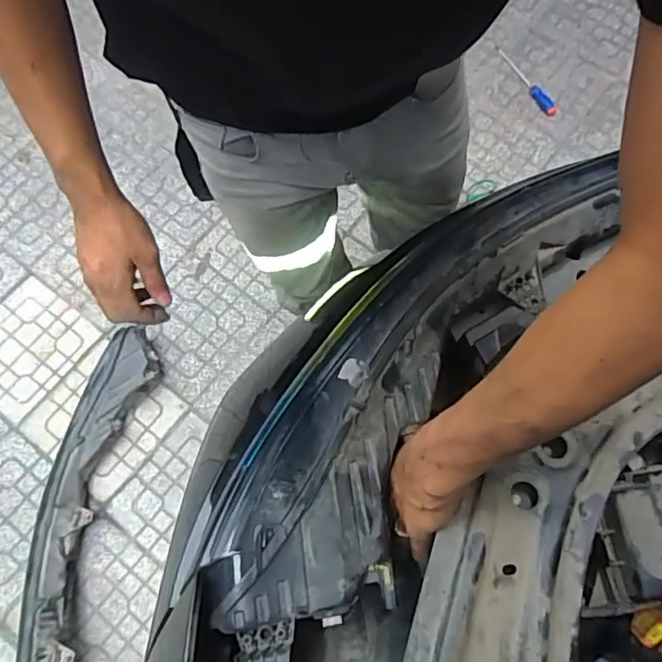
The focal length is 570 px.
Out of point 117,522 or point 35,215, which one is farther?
point 35,215

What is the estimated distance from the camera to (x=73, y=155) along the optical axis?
53.7 cm

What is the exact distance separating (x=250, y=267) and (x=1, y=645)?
975 mm

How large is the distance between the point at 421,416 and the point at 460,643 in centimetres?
19.8

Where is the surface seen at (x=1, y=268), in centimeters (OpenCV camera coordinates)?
(-82.9, -15.9, 154.2)

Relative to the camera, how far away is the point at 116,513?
131.8cm

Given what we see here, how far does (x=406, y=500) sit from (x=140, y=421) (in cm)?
103.4

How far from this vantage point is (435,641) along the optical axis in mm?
445

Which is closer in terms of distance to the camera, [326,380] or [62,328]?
[326,380]

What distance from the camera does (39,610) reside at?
1.166 metres

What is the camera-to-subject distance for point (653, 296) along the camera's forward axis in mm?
267

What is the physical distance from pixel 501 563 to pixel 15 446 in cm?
126.7

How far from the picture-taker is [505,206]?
61.9cm

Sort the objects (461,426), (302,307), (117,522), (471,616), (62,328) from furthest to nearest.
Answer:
(62,328) → (117,522) → (302,307) → (471,616) → (461,426)

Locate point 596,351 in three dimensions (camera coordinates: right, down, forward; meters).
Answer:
(0.146, 0.011, 0.298)

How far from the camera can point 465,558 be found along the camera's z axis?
46.3 cm

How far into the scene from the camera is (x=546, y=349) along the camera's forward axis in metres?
0.324

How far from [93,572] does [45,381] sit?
465mm

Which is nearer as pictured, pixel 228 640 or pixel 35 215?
pixel 228 640

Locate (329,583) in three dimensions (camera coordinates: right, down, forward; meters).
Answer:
(0.001, 0.207, 0.466)

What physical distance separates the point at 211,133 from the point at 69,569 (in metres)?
1.038

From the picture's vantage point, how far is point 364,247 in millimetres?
1467

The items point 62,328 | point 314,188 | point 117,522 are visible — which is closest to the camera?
point 314,188
